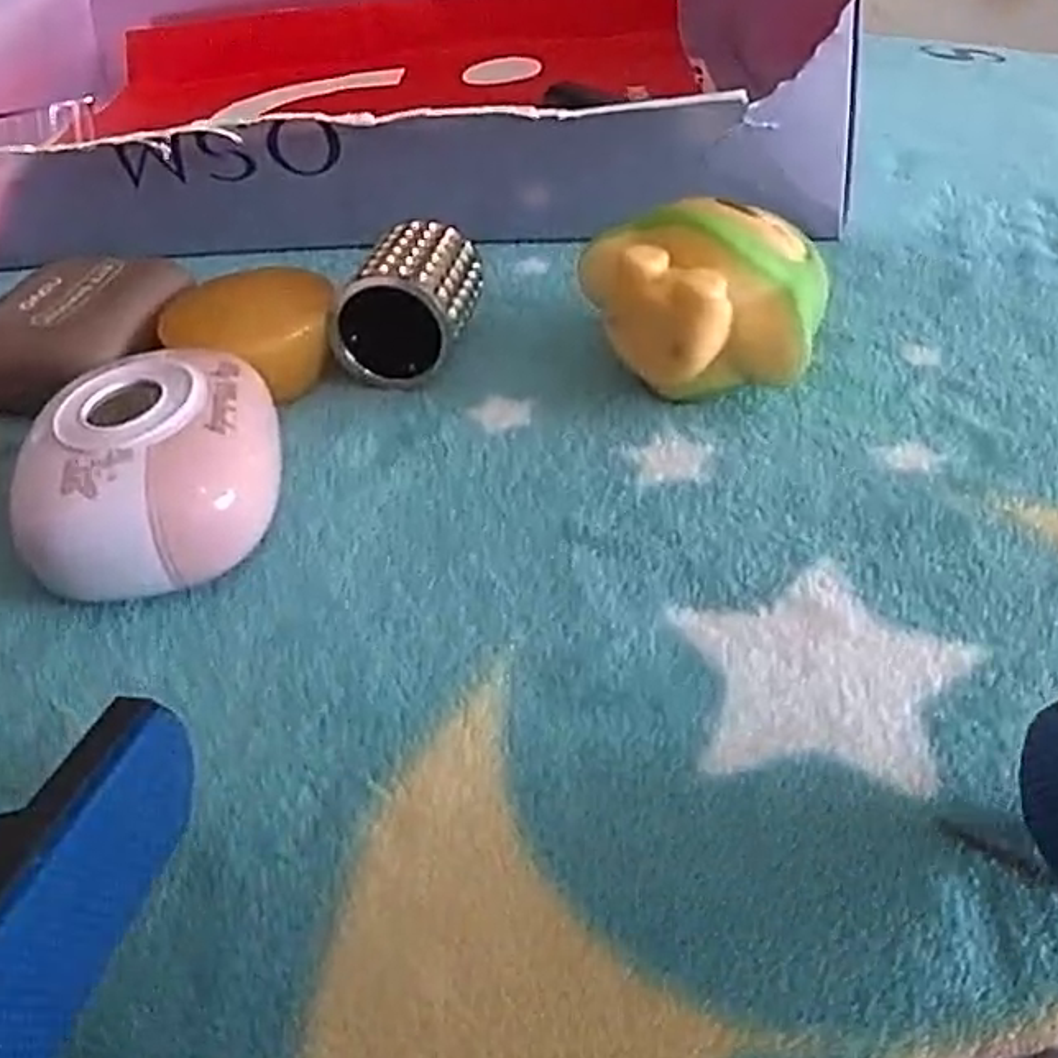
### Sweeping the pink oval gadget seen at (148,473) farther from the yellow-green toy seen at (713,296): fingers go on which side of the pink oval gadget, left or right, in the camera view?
right

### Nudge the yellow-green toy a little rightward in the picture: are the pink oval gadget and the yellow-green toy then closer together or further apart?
further apart

